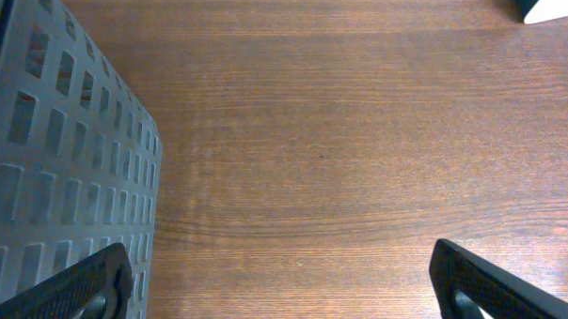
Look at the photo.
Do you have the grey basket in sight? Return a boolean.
True
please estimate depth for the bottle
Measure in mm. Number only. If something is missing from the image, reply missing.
missing
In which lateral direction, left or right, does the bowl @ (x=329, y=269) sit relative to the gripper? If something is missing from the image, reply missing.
missing
